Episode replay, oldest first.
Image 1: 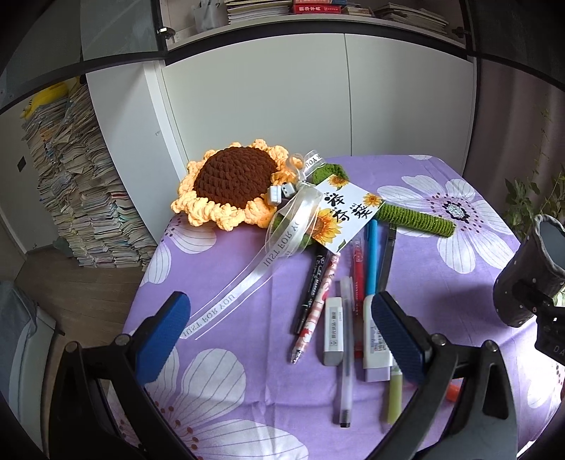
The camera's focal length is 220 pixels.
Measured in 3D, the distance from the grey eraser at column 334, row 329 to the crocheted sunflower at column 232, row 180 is 21.6 cm.
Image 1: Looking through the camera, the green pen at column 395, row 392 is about 11.7 cm away.
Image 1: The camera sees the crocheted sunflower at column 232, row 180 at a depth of 27.7 cm.
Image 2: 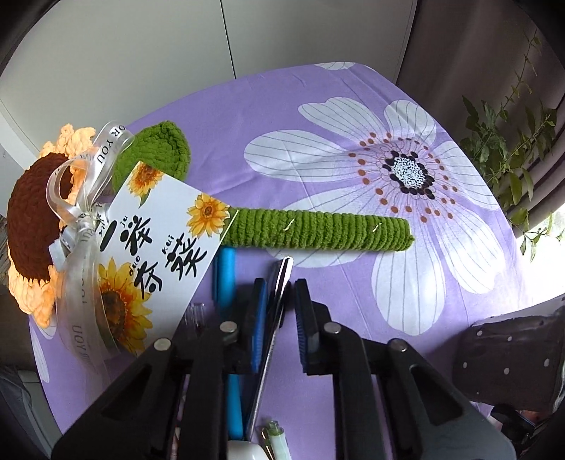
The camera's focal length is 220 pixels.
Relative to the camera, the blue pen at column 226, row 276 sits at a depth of 12.4 cm.
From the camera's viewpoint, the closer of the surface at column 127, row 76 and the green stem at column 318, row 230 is the green stem at column 318, row 230.
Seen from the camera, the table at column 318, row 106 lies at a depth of 19.5 cm.
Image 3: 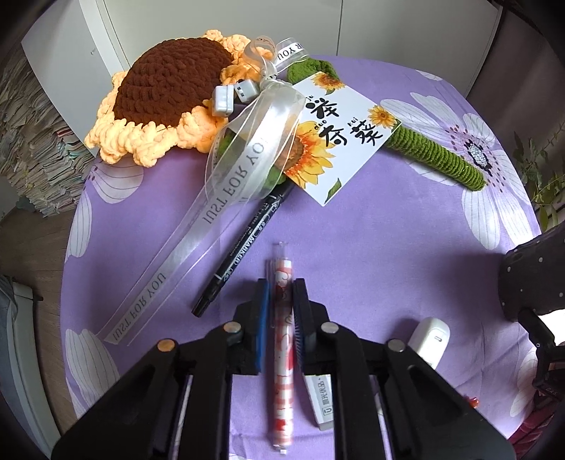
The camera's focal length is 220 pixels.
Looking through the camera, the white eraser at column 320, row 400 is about 9.0 cm away.
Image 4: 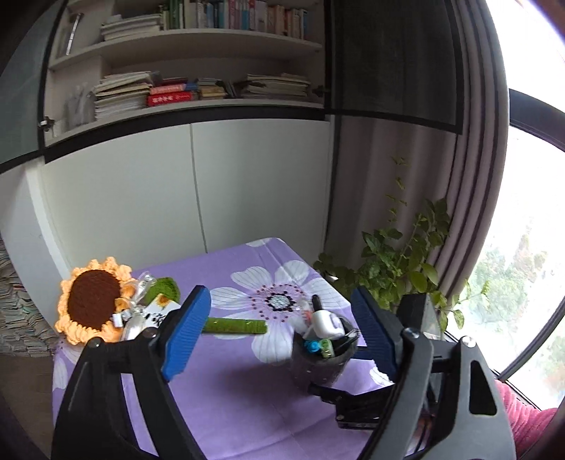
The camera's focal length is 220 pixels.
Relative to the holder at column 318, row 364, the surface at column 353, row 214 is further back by 70.6 cm.
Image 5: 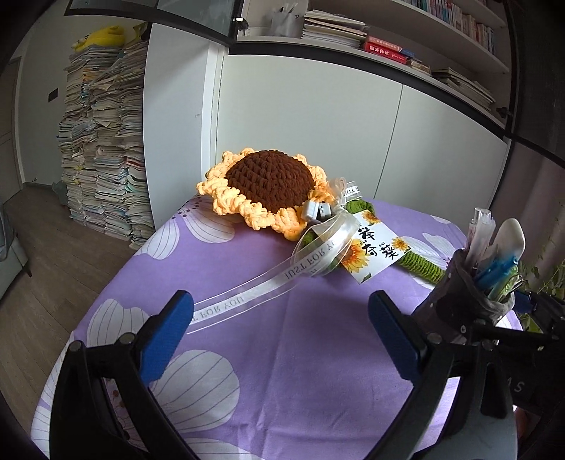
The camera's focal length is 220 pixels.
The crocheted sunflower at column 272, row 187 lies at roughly 26.8 cm from the camera.
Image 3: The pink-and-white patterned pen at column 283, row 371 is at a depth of 10.2 cm.
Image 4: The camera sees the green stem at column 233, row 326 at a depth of 30.0 cm.
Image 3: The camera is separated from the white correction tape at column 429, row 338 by 9.3 cm.
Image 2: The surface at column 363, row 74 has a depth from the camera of 22.8 cm.
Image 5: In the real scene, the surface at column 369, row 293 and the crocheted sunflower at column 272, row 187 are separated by 17.1 cm, point to point.
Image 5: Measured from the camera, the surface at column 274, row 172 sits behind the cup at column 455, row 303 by 17.2 cm.
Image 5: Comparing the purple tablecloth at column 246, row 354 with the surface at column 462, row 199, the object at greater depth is the surface at column 462, row 199.
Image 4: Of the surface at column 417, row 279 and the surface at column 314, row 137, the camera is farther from the surface at column 314, row 137.
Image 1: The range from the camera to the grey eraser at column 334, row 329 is 16.8 cm.
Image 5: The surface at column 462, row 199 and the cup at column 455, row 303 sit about 74.0 cm from each other.
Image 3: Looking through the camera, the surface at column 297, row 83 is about 15.3 cm away.
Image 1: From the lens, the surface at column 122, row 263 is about 98.4 cm away.
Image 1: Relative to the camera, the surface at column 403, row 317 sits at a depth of 8.0 cm.
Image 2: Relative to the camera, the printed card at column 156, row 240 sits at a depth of 10.9 cm.
